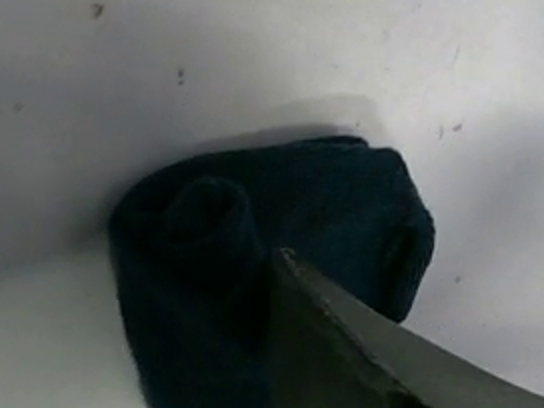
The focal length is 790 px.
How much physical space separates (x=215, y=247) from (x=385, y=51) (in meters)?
0.069

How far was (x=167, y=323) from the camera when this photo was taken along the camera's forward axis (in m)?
0.164

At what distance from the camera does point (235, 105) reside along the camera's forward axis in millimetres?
174

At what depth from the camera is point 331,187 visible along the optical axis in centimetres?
18.6

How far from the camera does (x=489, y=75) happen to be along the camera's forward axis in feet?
0.739

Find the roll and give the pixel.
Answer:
(261, 275)

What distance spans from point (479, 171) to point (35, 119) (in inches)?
5.85

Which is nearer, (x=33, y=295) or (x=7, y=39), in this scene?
(x=7, y=39)

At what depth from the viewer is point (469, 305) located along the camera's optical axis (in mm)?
292

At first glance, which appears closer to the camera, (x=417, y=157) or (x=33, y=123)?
(x=33, y=123)

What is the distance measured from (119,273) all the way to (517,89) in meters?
0.132

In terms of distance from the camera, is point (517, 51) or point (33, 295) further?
point (517, 51)

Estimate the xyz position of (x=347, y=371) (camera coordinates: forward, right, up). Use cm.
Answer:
(9.8, 0.9, -2.0)

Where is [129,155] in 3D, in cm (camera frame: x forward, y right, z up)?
(16.2, -3.0, 1.0)

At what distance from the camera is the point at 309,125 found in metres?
0.192

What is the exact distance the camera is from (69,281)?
0.171 metres

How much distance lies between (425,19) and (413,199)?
0.044 m

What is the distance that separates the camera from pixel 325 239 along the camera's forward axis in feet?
0.619
